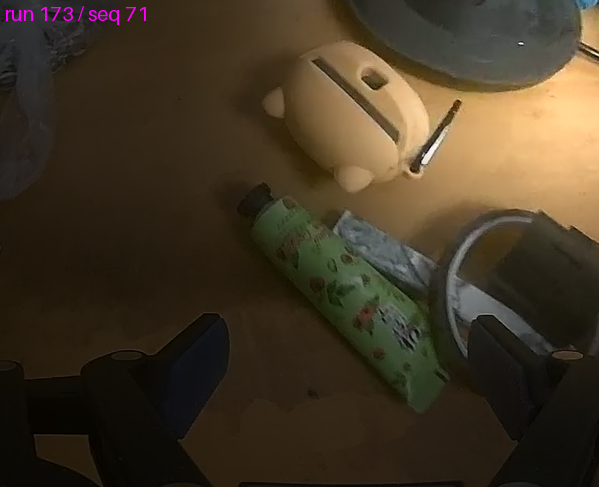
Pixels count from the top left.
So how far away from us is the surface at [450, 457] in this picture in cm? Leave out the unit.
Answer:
22.0
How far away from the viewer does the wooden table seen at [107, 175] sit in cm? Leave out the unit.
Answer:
25.9
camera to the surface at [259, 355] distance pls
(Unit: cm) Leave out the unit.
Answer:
23.2
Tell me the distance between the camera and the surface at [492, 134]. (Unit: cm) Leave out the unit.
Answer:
28.1
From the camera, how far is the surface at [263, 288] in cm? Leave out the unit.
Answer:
24.3
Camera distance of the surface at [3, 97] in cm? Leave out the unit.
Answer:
25.5
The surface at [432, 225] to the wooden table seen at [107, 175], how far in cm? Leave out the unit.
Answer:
15.3
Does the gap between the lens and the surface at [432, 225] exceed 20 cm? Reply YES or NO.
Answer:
YES.
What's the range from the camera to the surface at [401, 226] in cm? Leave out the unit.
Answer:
25.7
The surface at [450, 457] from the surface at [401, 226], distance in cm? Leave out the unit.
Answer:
10.5
